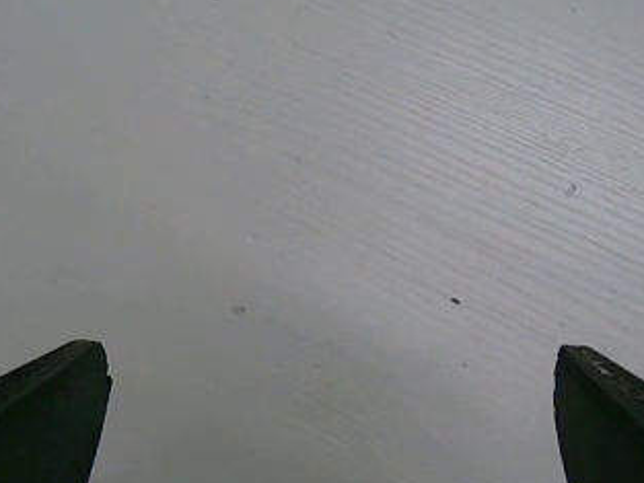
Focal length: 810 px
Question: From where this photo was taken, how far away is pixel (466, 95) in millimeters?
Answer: 331 millimetres.

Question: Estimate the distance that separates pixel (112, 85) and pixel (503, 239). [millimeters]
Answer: 172 millimetres.

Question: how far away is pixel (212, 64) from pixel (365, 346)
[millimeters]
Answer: 131 millimetres.

